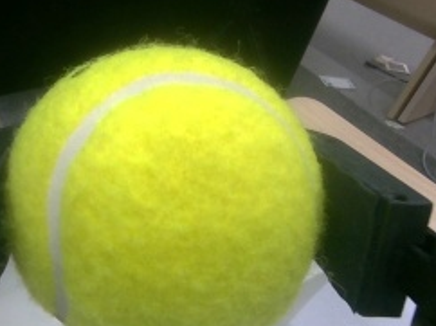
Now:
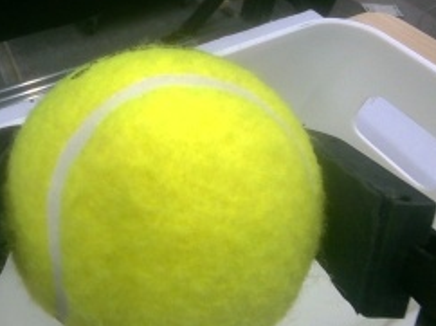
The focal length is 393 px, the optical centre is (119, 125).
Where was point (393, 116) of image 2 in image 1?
hidden
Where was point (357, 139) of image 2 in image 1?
hidden
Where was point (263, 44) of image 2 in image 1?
hidden
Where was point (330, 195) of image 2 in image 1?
on the gripper
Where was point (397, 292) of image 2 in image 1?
on the gripper
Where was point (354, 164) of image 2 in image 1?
on the gripper
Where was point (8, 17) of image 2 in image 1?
out of view
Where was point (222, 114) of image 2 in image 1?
on the gripper
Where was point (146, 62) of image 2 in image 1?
on the gripper
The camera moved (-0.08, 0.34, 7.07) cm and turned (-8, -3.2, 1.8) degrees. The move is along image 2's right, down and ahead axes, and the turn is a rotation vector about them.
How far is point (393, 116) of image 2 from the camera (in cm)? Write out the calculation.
In image 1: hidden, so can't triangulate
Depth ≈ 25.1 cm
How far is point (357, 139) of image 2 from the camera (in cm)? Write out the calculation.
In image 1: hidden, so can't triangulate
Depth ≈ 17.2 cm
